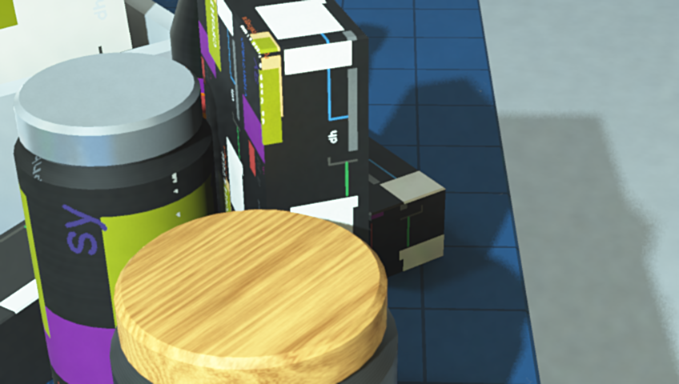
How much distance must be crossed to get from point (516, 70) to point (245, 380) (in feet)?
7.109

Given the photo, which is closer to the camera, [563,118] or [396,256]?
[396,256]

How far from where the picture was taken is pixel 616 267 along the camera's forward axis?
69.76 inches

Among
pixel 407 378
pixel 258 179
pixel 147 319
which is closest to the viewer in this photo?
pixel 147 319

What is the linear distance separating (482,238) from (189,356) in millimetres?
315

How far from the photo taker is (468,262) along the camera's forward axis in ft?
1.832

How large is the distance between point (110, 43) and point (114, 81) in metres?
0.221

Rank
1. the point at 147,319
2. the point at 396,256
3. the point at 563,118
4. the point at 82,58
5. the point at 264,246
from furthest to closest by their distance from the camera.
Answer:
the point at 563,118 → the point at 396,256 → the point at 82,58 → the point at 264,246 → the point at 147,319

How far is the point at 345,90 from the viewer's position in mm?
340

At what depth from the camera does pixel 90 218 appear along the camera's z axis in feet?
1.244

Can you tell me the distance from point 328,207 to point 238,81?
0.157 ft

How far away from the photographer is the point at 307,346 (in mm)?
281

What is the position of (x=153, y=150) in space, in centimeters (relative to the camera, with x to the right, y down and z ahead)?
(-6.0, -1.4, 37.6)

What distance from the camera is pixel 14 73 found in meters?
0.583

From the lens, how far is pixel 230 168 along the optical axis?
39.9 centimetres

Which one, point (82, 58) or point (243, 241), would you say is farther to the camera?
point (82, 58)

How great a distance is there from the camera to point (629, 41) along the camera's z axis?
251.1cm

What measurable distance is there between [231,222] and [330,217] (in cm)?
4.1

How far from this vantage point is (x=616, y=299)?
170.1 cm

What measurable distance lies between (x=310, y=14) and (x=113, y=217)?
94 millimetres

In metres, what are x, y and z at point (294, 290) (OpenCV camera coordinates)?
(-0.012, 0.026, 0.301)

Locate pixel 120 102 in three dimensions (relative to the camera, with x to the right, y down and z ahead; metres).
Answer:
(-0.072, -0.029, 0.382)
